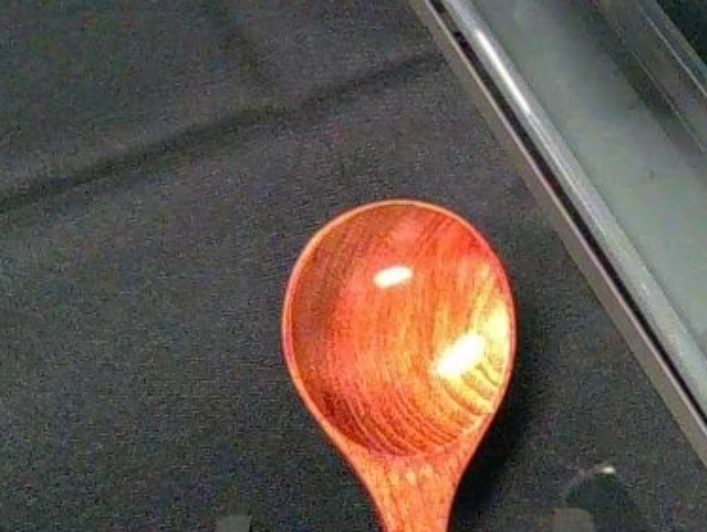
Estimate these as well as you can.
Point column 492, row 10 nearer to the lens than point column 23, row 273? Write 1 for yes and 0 for no. 0
Work out how far point column 443, row 146 is from point column 23, row 273. Use cm. Straight line: 13.7 cm.
how far apart point column 649, row 156 and point column 547, row 197
Use cm. That's roughly 3.7 cm.
Need depth of point column 280, row 271 from the camera. Use cm. About 22.4 cm.
What's the z-distance of point column 443, row 146 from the camera (cm)? It's roughly 24.8 cm from the lens.
